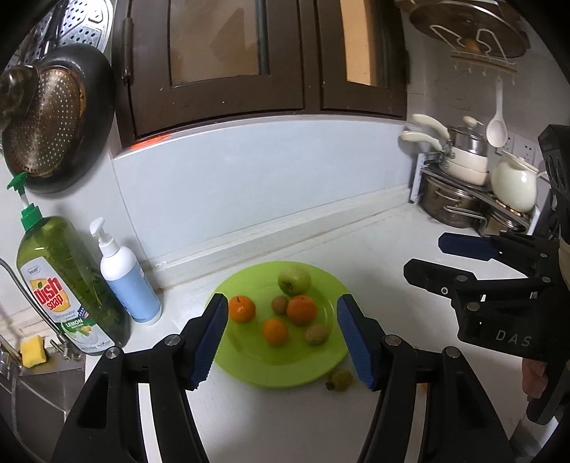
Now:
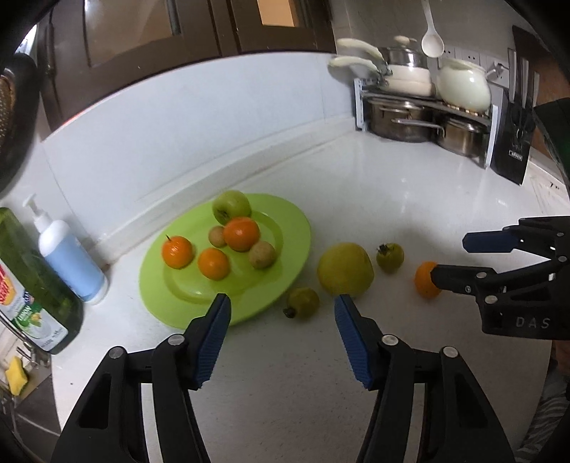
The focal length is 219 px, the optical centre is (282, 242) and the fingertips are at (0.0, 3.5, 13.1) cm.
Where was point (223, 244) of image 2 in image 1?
[283, 313]
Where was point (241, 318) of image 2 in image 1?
[289, 385]
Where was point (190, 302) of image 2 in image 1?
[247, 356]
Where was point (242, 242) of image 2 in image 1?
[301, 318]
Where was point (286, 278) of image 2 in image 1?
[331, 359]
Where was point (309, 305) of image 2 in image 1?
[344, 383]
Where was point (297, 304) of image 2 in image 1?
[336, 380]
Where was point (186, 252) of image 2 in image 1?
[250, 312]
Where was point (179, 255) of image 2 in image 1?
[244, 313]
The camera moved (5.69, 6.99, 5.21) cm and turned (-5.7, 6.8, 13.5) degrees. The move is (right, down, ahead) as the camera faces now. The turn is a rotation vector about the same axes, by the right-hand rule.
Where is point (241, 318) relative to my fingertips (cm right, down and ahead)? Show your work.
Match in image 1: (289, 385)
Lens distortion: too large to triangulate
Depth ≈ 17.6 cm
Right of the camera ≈ -3.5 cm
Down from the camera ≈ 6.5 cm
From the fingertips = (right, down, depth) - fingertips = (-3.5, 6.5, 17.6) - (0.0, 3.5, 13.1) = (-3.5, 3.0, 4.5) cm
Would closing now pinch that exact spot? no
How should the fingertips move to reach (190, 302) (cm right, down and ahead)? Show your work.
Match in image 1: (247, 356)
Lens distortion: too large to triangulate
Depth ≈ 20.7 cm
Right of the camera ≈ -9.5 cm
Down from the camera ≈ 6.2 cm
From the fingertips = (right, down, depth) - fingertips = (-9.5, 6.2, 20.7) - (0.0, 3.5, 13.1) = (-9.5, 2.7, 7.6) cm
Would closing now pinch that exact spot? no
